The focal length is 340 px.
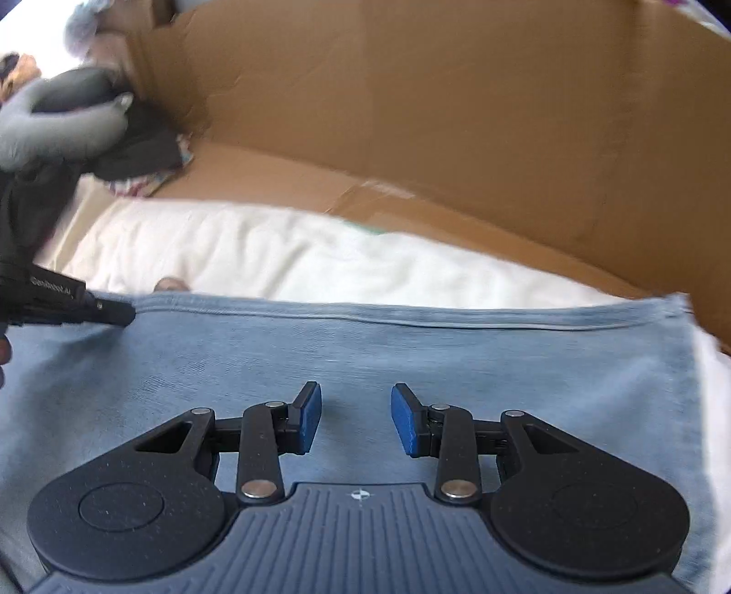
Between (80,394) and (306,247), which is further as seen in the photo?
(306,247)

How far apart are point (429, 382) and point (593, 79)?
0.677ft

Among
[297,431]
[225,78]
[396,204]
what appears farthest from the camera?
[225,78]

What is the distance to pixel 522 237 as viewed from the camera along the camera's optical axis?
0.806 feet

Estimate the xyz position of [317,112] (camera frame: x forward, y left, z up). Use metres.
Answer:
(0.294, 0.043, 0.186)

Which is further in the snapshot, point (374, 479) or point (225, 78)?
point (225, 78)

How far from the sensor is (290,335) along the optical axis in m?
0.171

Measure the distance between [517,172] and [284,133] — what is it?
253mm

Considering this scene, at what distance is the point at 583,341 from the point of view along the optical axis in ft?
0.553

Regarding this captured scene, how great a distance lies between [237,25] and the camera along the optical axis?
0.256 metres

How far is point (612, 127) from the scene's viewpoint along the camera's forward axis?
0.146m

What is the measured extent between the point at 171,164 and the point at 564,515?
502 mm

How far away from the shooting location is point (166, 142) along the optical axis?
1.283 ft

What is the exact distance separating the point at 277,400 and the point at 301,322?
0.052m

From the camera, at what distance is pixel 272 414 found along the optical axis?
0.089m

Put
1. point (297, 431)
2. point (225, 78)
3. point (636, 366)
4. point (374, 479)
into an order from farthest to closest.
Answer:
point (225, 78), point (636, 366), point (374, 479), point (297, 431)

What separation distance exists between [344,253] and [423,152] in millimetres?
114

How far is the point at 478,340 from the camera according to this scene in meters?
0.177

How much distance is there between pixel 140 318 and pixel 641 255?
367mm

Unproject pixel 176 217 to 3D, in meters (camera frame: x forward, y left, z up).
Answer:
(0.276, 0.173, 0.079)

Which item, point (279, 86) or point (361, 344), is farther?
point (279, 86)

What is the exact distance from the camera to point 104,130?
0.332 meters

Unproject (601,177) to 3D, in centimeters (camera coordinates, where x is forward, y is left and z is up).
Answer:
(17.5, -16.2, 8.4)
